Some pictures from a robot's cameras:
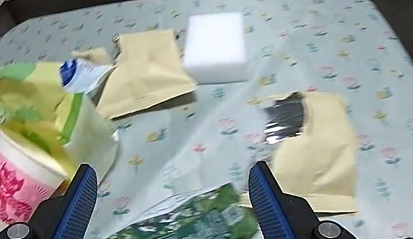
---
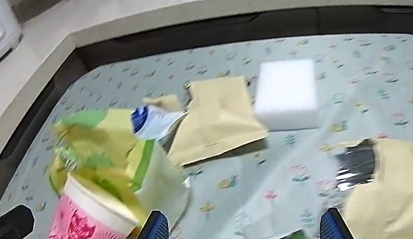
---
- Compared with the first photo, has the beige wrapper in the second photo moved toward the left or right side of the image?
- Right
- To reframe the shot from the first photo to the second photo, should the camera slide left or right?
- Left
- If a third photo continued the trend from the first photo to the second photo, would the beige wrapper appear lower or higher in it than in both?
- Lower
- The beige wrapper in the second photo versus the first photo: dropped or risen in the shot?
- Dropped
